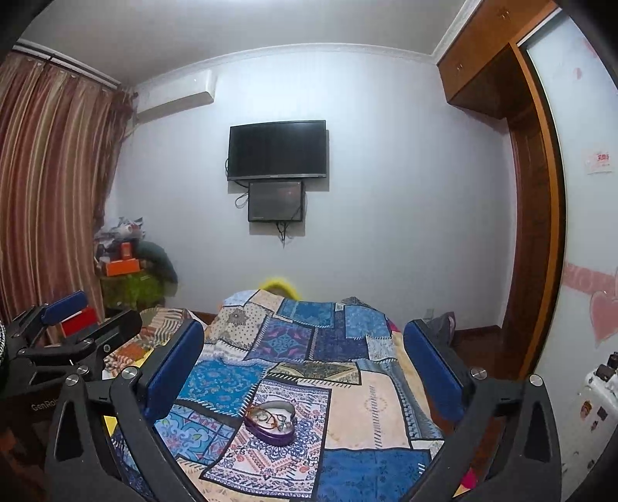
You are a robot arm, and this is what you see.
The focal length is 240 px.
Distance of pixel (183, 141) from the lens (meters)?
1.719
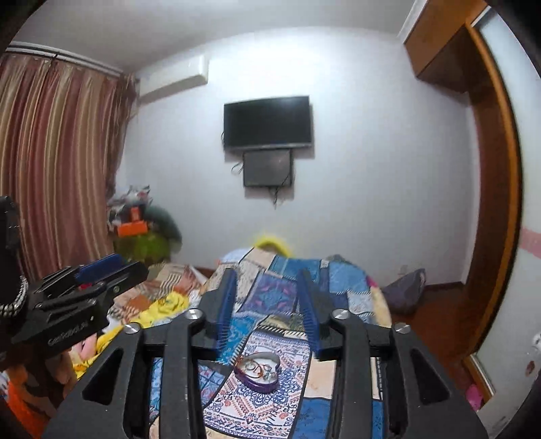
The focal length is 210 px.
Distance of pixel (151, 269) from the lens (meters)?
1.327
